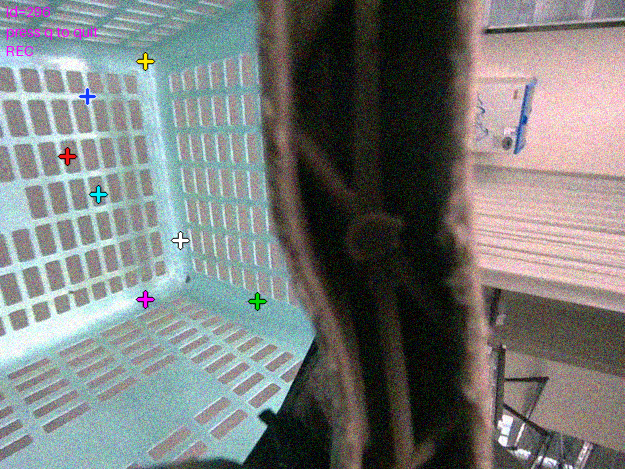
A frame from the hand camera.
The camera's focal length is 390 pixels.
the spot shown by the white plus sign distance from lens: 34 cm
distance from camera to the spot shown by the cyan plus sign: 29 cm
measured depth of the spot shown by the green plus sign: 31 cm
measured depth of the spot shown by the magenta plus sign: 33 cm
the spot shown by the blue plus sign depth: 27 cm
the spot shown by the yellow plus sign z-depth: 28 cm
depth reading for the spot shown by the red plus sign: 27 cm
